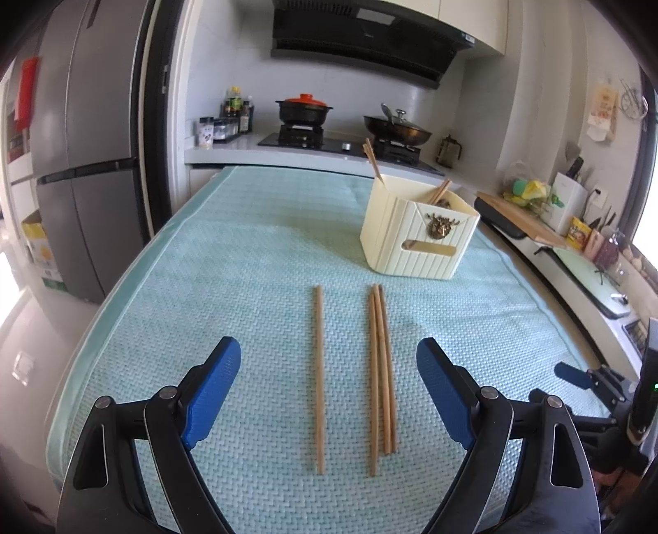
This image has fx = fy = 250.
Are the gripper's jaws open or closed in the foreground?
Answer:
Open
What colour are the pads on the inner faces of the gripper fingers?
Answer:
Blue
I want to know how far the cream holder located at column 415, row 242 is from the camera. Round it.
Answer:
35 centimetres.
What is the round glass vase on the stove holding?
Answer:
There is no glass vase on the stove; it has a pot and a wok-like pan on it.
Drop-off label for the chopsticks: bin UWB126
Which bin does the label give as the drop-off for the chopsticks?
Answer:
The label gives bin UWB126.
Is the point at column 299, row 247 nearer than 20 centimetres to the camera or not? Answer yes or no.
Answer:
No.
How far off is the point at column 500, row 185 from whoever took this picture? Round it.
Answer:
91 centimetres.
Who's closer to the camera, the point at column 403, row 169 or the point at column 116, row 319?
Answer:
The point at column 116, row 319.
